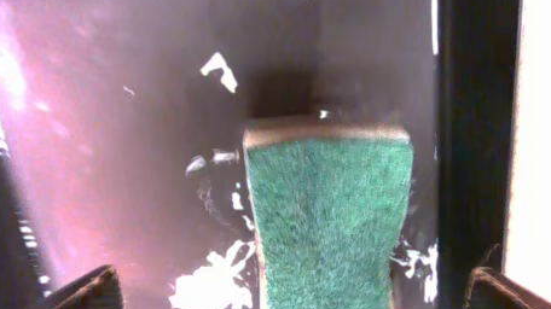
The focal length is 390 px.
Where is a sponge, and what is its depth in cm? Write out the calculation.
Position in the image: (328, 170)
Edges: (257, 243), (396, 243)
Size in pixels = 396 - 257 = 139 px
Actual size ≈ 4.7 cm
Depth = focal length * actual size / size in pixels = 390 * 4.7 / 139 = 13.2 cm
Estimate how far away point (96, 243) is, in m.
0.165
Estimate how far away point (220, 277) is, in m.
0.172
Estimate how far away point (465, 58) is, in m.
0.133
